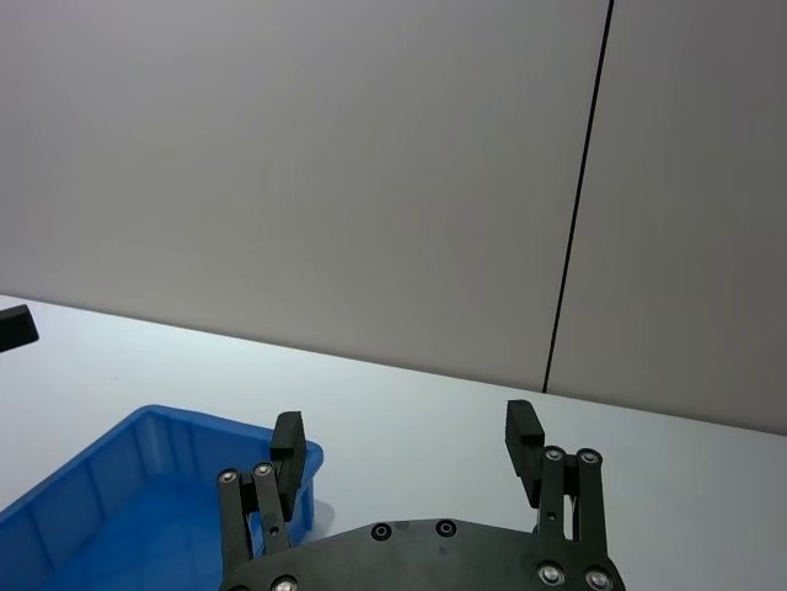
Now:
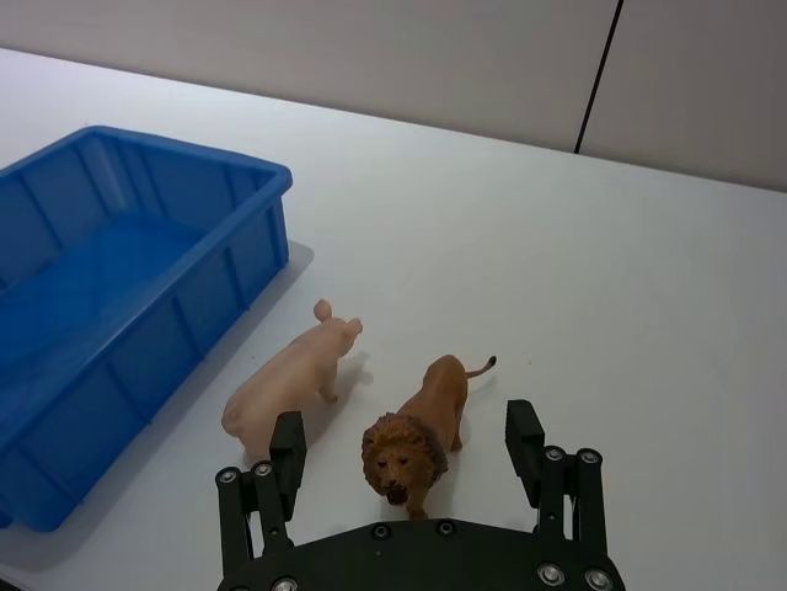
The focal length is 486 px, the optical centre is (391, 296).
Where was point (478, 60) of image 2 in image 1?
[458, 322]
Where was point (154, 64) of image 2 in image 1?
[178, 316]
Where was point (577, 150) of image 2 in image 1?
[545, 389]
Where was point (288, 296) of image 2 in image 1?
hidden
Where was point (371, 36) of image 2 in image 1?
[370, 302]
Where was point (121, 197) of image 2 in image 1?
[160, 462]
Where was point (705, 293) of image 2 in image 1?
[677, 535]
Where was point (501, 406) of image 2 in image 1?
out of view
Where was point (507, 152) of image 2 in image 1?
[488, 394]
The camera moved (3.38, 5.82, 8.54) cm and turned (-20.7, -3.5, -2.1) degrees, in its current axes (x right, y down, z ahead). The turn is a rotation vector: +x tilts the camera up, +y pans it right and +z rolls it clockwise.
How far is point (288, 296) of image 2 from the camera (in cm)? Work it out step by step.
In image 1: hidden, so can't triangulate
Depth by eye ≈ 33.7 cm
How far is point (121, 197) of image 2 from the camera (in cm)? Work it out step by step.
In image 1: (160, 462)
Lens distortion: small
Without the rotation = (160, 462) rotated by (20.7, 3.5, 2.1) degrees = (204, 271)
Parallax in x = 204 − 121 = 83 px
Pixels from centre = 204 − 391 = -187 px
Depth = (focal length × move right − pixels from centre × move ahead) / parallax = (486 × 3.38 − (-187) × 8.54) / 83 = (1642.68 − (-1596.98)) / 83 = 3239.66 / 83 = 39.0 cm
